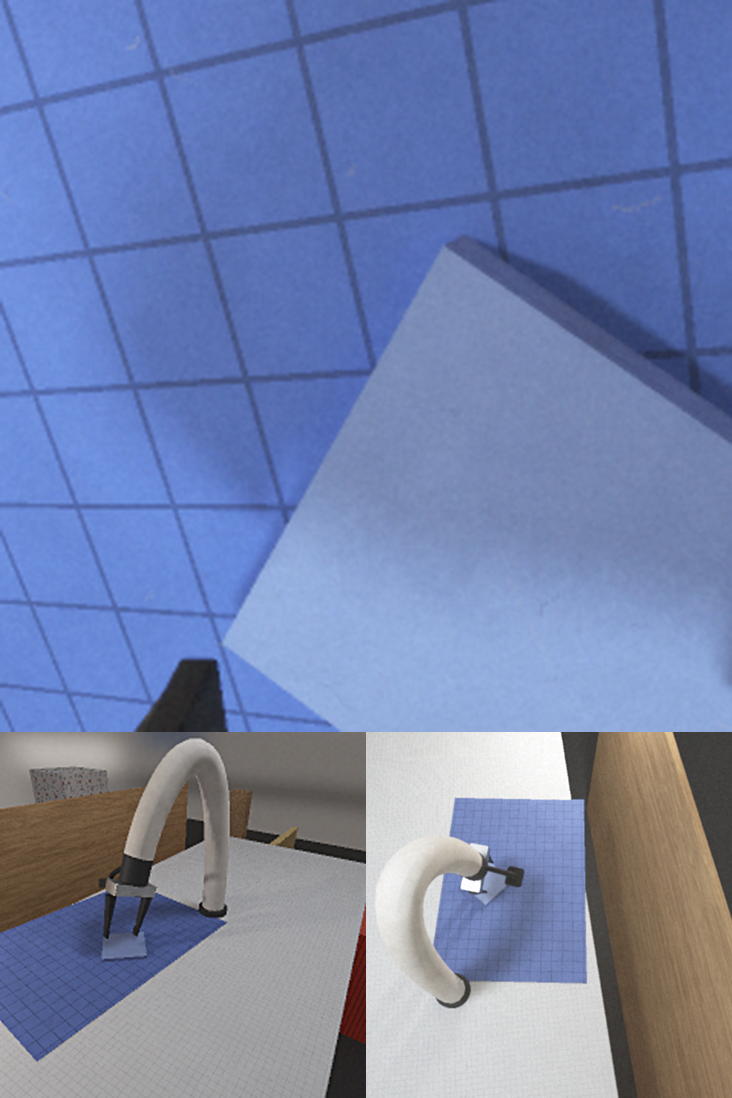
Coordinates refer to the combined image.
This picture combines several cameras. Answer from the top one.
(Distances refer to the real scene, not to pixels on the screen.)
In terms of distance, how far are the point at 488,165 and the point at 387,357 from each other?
0.04 meters

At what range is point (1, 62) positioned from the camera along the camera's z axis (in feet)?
0.53

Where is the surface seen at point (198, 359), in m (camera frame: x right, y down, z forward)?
(-0.033, -0.001, 0.164)

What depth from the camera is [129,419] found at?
179 millimetres

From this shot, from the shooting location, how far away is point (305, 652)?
0.549ft

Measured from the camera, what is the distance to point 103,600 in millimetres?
206

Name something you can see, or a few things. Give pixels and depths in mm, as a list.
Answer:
- tile (588, 588): 130 mm

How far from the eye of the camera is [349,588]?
0.15 m

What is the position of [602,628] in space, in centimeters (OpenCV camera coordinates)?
(4.2, 4.6, 13.2)

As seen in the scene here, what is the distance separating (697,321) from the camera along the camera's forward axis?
115mm

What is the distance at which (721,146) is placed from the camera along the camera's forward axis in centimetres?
10.5

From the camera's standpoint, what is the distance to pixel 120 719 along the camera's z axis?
22.1 centimetres
